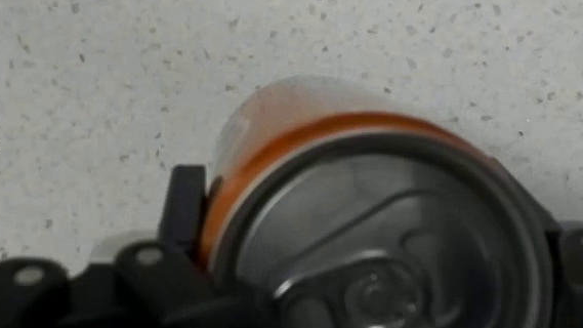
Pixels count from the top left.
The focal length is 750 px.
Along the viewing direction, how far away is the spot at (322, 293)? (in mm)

Roughly 128 millimetres from the viewpoint.

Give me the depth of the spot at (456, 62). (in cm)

The camera is 26.4 centimetres from the spot at (456, 62).

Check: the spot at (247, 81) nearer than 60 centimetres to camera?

Yes.

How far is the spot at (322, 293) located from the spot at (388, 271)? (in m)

About 0.012 metres.

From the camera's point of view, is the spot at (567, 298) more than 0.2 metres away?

No.

